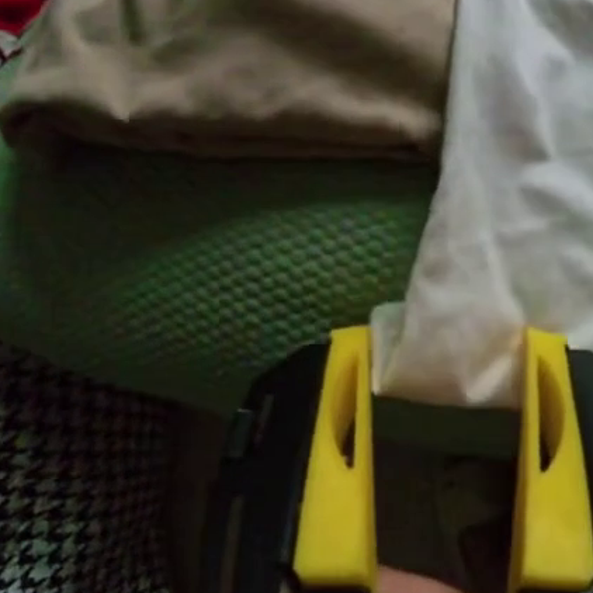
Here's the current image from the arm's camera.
Question: What distance is the surface at (151, 281) from the camera at?
Answer: 231 mm

Question: What distance is the surface at (422, 148) from the camera at?
Answer: 188 mm

Question: What distance is the surface at (166, 180) from the camera at?
Answer: 223 mm

Question: What distance is the surface at (336, 7) from the camera at?
Answer: 173 mm

Question: What distance is the surface at (160, 86) from the camera at?
Answer: 185 mm

Question: What distance is the surface at (406, 205) from the camera at?
Answer: 196 mm

Question: Find the distance between the surface at (418, 33) and the camera.
Answer: 183 mm

Question: how far away is the surface at (422, 148) from the surface at (418, 33)
Answer: 67 mm

